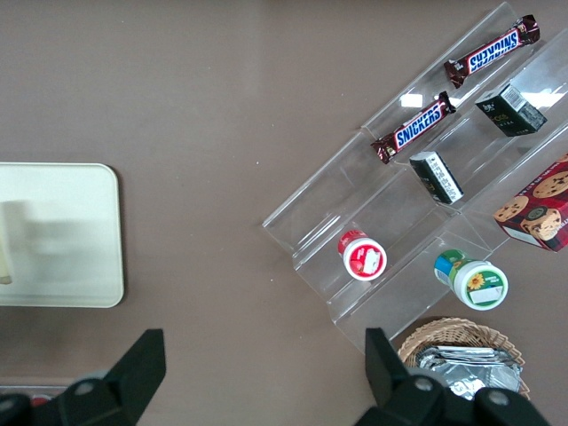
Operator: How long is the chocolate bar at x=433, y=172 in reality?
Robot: 7.8 cm.
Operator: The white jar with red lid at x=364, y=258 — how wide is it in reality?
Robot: 4.6 cm.
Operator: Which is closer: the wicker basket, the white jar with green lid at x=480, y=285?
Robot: The white jar with green lid.
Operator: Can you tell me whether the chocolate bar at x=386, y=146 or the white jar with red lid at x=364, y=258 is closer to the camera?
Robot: The white jar with red lid.
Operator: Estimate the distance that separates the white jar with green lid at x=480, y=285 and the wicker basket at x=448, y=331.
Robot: 27.9 cm.
